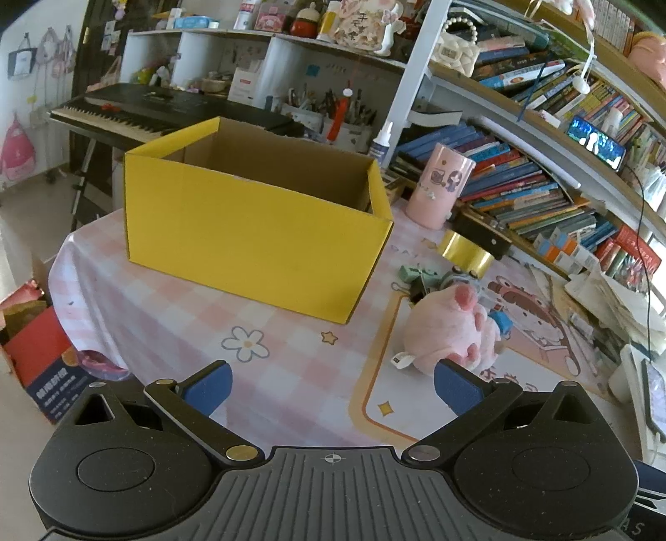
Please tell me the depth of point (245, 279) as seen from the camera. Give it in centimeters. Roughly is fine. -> 27
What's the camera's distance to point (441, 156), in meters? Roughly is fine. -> 0.51
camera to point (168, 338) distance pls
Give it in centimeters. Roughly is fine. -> 24
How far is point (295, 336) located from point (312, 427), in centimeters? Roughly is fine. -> 9
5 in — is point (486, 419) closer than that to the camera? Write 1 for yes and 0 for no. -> 1
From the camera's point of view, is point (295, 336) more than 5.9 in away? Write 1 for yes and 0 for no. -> 1
